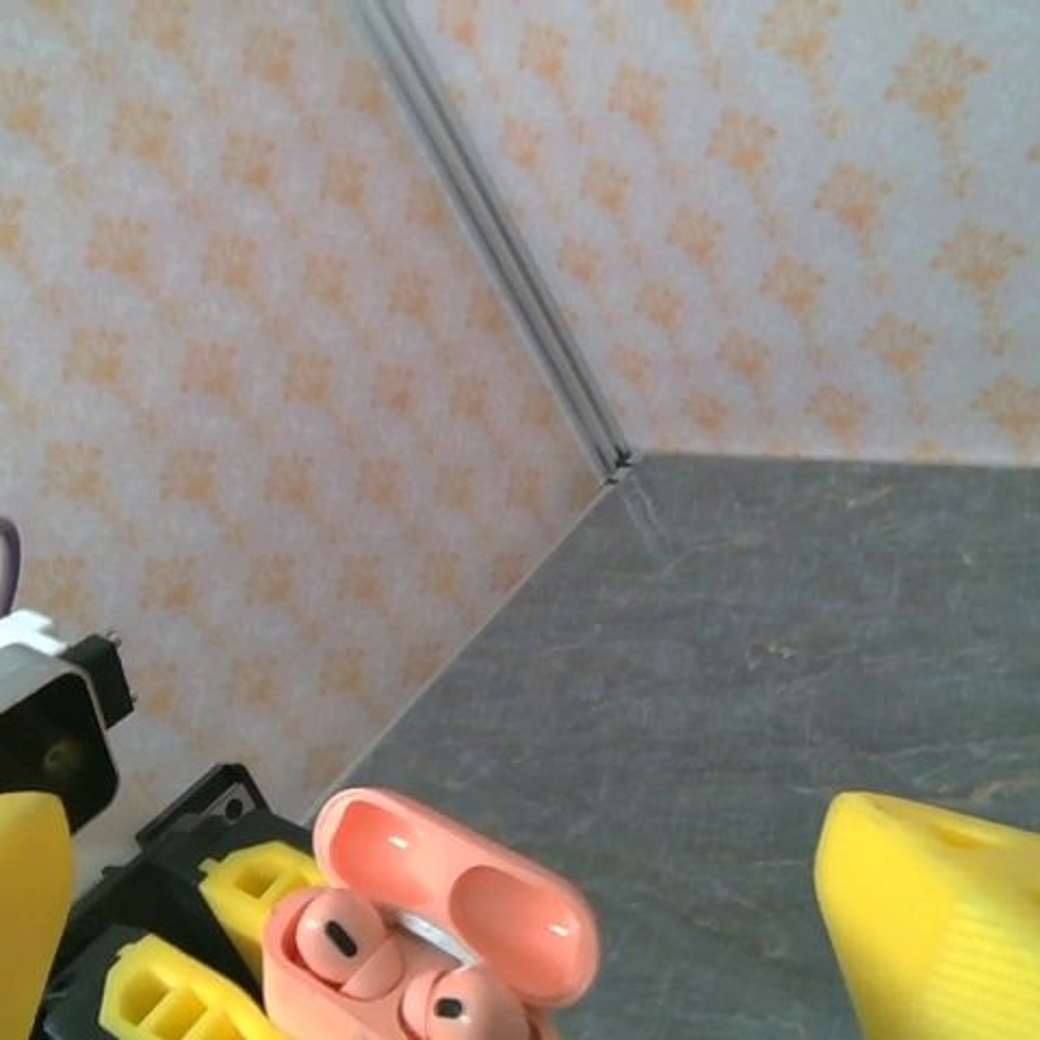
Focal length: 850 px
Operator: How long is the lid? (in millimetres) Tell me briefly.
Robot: around 59 mm
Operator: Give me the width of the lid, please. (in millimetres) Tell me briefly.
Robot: 19 mm, roughly.
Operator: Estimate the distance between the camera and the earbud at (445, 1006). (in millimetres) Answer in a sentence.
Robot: The depth is 144 mm.
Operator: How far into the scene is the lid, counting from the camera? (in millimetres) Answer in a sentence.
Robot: It's about 166 mm away.
